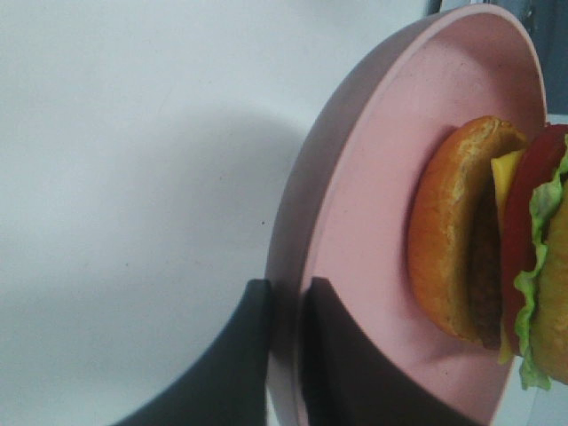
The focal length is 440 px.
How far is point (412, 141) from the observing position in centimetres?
18.5

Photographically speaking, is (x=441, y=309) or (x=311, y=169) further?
(x=441, y=309)

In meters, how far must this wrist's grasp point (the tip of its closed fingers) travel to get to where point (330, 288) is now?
0.02

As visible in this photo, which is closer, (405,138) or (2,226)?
(405,138)

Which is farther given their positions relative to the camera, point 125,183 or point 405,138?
point 125,183

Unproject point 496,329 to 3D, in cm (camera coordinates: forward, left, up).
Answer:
(17.3, -8.2, -5.2)

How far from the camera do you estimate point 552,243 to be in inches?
5.91

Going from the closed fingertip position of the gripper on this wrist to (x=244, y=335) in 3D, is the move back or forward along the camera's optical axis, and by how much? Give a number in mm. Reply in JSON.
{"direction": "back", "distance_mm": 34}

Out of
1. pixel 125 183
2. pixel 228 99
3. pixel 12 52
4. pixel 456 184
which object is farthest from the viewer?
pixel 228 99

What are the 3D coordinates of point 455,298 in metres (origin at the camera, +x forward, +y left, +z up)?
(0.178, -0.068, -0.041)

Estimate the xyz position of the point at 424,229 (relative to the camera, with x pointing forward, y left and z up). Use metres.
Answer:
(0.186, -0.059, -0.014)

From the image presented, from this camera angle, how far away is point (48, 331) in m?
0.23

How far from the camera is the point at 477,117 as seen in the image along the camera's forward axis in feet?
0.67

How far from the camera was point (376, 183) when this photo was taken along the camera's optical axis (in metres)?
0.17

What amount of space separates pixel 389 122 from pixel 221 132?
14.4 centimetres

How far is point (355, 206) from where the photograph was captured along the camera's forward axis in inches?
6.59

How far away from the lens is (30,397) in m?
0.23

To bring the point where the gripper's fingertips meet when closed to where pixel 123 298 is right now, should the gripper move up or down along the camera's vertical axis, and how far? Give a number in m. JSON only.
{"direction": "down", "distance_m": 0.029}

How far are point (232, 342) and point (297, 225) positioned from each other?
0.04 m

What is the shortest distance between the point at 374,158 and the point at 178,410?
0.13 metres

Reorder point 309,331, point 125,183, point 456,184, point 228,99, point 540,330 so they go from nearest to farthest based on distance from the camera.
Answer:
point 309,331 → point 540,330 → point 456,184 → point 125,183 → point 228,99

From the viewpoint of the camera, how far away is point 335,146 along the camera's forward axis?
0.11 meters

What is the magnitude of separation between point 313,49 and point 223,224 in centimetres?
14.7

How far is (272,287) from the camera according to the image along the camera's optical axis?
11.2 centimetres

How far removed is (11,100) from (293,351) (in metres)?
0.18

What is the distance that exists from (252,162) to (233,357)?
0.780 ft

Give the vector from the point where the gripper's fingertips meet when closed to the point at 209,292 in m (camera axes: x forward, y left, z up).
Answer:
(0.184, 0.052, -0.035)
